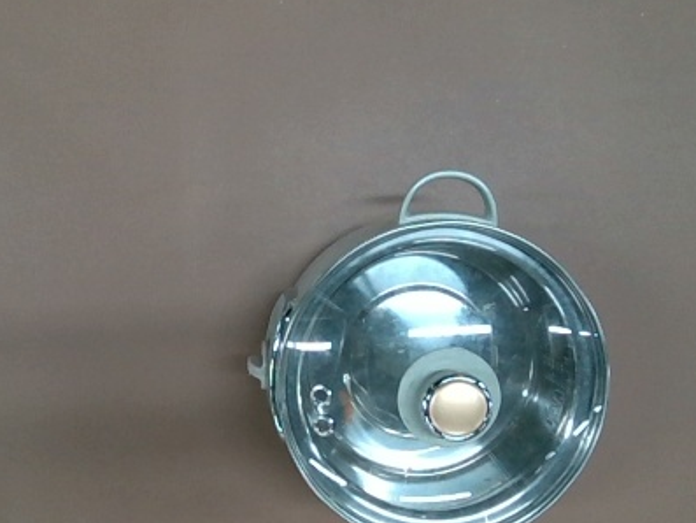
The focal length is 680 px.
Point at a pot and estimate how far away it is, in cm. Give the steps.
Position in the image: (432, 369)
Edge pixels: (308, 481), (567, 274)
Apparent span = sqrt((567 - 308)**2 + (481 - 274)**2) = 332 px
Actual span ~ 24.0 cm
Depth = focal length * actual span / apparent span = 680 * 24.0 / 332 = 49.2 cm
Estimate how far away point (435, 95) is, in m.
0.596
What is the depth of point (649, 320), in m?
0.619
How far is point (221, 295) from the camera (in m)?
0.615
